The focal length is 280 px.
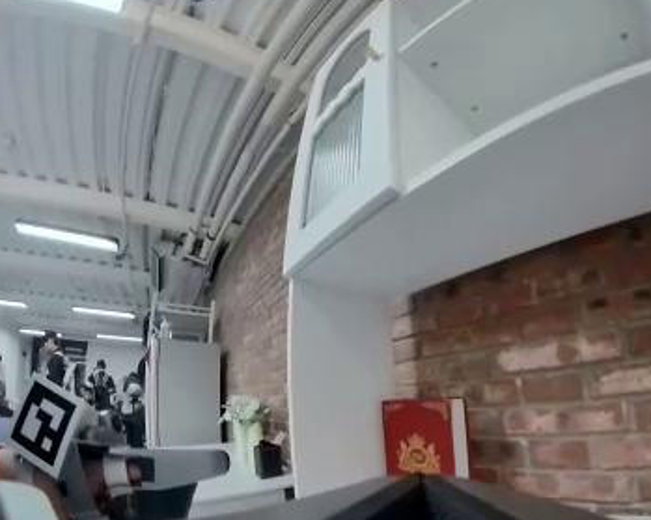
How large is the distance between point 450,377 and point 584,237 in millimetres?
387

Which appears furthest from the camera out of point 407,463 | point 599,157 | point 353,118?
point 353,118

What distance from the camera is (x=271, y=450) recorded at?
94.3 centimetres

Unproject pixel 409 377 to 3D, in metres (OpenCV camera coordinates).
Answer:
(0.190, 0.279, 0.609)

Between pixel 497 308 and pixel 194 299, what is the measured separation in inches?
161.62

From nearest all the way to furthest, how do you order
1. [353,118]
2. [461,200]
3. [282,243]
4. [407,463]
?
[461,200] → [407,463] → [353,118] → [282,243]

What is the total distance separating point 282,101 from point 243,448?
5.729 feet

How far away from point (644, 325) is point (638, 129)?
292 mm

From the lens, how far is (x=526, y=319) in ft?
1.311

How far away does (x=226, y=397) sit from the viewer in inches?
87.56

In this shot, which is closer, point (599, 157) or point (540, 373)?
point (599, 157)

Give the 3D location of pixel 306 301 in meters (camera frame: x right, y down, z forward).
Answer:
(-0.036, 0.075, 0.537)

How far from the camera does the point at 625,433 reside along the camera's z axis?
0.625 ft

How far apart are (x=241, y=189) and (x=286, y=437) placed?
1920 mm

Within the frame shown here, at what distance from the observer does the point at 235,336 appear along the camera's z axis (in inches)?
86.26

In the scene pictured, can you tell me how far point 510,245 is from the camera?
376mm

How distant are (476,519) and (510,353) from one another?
1.534ft

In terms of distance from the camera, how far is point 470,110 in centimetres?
51.2

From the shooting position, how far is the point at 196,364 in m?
2.164

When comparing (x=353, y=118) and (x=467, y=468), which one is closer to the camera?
(x=467, y=468)

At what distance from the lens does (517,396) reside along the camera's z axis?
0.367m

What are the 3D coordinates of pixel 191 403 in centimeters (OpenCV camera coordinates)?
(-108.4, 100.2, 200.5)

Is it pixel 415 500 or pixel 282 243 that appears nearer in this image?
pixel 415 500
